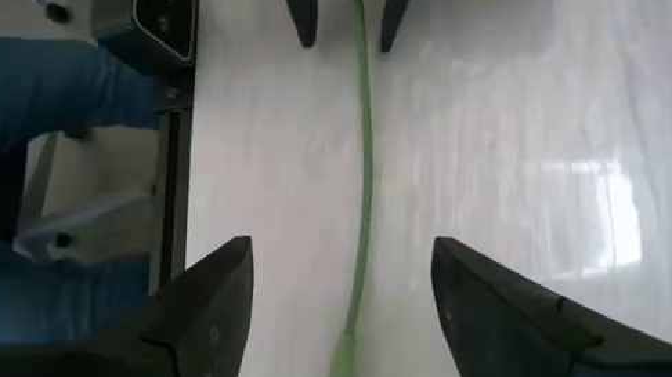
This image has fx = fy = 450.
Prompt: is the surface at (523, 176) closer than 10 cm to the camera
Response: no

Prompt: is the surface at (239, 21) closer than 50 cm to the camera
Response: yes

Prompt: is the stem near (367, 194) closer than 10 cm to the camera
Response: no

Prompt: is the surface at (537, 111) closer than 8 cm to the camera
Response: no

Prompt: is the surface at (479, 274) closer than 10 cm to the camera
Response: yes

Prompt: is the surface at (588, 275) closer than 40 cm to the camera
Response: yes

